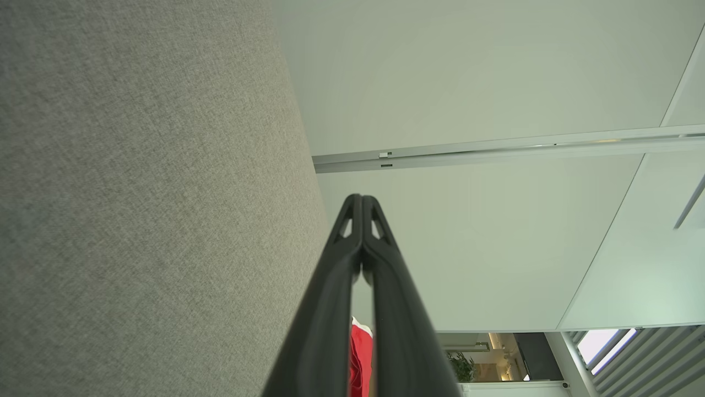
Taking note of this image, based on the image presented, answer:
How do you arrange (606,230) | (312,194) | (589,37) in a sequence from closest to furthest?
(312,194) → (589,37) → (606,230)

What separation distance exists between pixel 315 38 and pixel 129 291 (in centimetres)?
58.1

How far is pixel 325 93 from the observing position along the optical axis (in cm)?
64.6

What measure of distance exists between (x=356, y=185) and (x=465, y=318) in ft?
2.67

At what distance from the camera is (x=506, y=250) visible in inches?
36.51

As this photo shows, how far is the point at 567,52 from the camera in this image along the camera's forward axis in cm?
57.9

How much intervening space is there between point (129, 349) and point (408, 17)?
2.087 ft

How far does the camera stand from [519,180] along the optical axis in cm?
76.7

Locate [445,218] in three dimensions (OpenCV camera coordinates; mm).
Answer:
(299, 80, 866)

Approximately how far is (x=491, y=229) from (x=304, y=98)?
702 mm

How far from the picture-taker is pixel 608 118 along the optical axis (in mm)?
657

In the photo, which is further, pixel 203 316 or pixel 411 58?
pixel 411 58

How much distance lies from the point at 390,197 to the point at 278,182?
0.58 metres

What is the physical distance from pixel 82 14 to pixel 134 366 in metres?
0.17

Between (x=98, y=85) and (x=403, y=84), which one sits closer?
(x=98, y=85)

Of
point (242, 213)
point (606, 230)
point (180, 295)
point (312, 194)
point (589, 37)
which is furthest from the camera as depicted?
point (606, 230)

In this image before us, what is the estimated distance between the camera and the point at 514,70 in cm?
60.6

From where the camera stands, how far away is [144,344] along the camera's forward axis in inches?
5.41

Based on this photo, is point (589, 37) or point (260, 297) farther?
point (589, 37)

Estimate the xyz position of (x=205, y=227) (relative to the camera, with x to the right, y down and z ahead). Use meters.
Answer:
(-0.099, 0.023, 0.181)

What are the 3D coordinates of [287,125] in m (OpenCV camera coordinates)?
(-0.079, -0.083, 0.332)

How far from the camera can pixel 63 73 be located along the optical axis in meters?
0.10

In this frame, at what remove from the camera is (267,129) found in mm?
275
